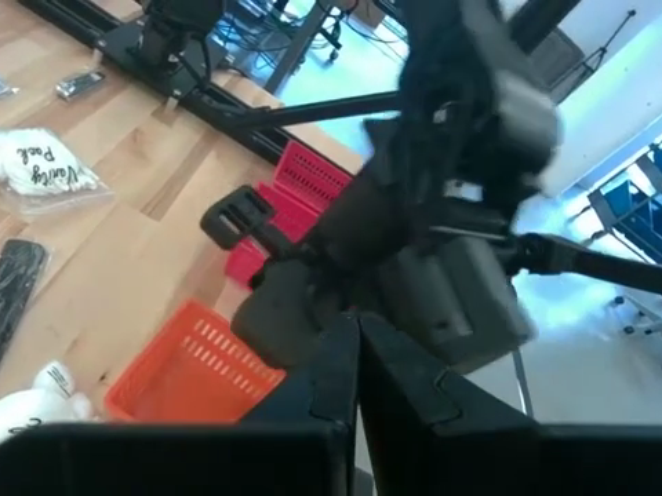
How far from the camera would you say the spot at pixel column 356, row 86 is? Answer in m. Somewhere near 3.351 metres.
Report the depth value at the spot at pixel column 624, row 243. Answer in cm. About 430.2 centimetres from the camera.
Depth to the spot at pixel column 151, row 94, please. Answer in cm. Approximately 59.4 centimetres.
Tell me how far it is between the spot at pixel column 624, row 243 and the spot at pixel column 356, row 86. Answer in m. Approximately 3.015 metres.
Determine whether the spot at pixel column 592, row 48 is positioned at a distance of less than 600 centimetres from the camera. Yes
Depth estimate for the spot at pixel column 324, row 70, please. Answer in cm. Roughly 319.7 centimetres.
